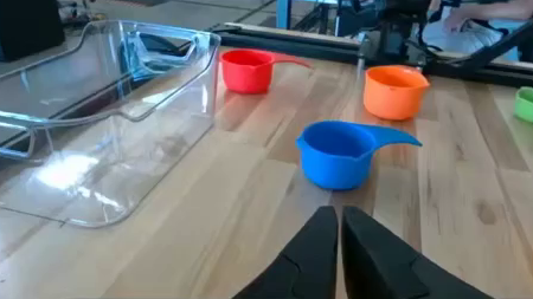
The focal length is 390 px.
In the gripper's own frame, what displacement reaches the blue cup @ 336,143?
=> 0.022 meters to the right; 0.074 meters down; 0.306 meters forward
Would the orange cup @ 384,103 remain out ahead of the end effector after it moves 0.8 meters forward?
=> no
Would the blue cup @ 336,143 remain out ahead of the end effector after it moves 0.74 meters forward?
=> no
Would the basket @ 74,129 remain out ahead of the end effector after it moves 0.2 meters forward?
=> no
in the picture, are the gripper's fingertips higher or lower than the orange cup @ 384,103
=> lower
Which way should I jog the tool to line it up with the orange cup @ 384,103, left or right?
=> right
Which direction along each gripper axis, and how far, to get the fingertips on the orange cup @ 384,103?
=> 0.091 meters to the right; 0.051 meters down; 0.411 meters forward
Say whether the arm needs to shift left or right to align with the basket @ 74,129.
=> left
